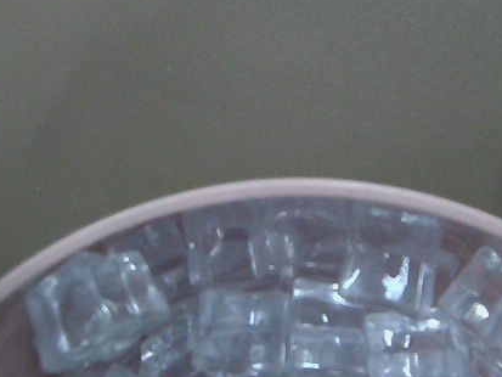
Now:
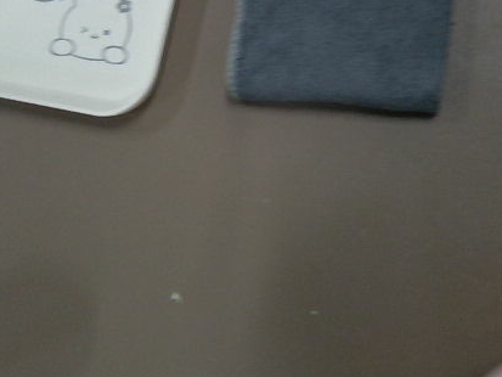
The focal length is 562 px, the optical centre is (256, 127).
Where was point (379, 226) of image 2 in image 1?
[44, 11]
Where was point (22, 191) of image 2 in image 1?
out of view
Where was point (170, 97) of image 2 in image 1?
out of view
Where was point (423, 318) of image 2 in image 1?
[86, 146]
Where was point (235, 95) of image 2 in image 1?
out of view
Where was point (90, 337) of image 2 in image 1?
out of view
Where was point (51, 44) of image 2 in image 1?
out of view
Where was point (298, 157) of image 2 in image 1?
out of view
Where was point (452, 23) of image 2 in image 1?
out of view
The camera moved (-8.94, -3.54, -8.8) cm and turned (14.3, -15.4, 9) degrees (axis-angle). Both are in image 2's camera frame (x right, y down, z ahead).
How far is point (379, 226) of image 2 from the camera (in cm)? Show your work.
Match in image 1: (44, 11)
Lens distortion: small
Without the rotation = (44, 11) rotated by (-14.3, 15.4, -9) degrees = (202, 176)
Disparity in x = 202 - 379 = -177 px
Pixels from centre = 202 - 256 = -54 px
Depth = (focal length * move right - pixels from centre * move ahead) / disparity = (562 * (-8.94) - (-54) * (-8.8)) / (-177) = (-5024.28 - 475.2) / (-177) = -5499.48 / (-177) = 31.1 cm
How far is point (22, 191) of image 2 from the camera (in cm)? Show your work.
Match in image 1: out of view, so can't triangulate
Depth by eye ≈ 37.8 cm
